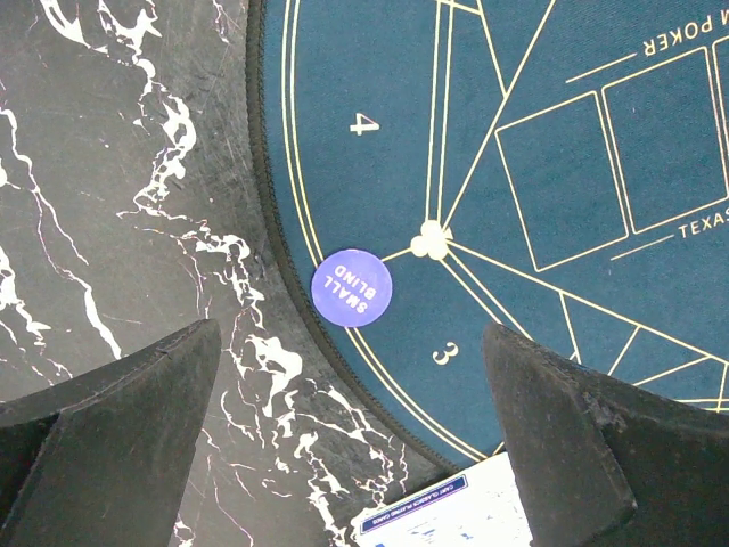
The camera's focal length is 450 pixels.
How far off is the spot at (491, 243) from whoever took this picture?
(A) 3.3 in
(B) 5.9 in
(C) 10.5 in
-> (C) 10.5 in
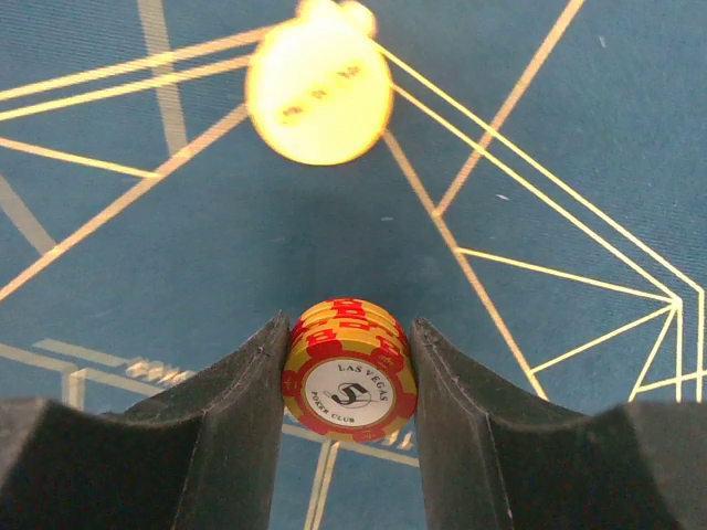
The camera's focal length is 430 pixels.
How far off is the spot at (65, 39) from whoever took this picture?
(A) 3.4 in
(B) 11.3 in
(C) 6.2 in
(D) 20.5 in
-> (C) 6.2 in
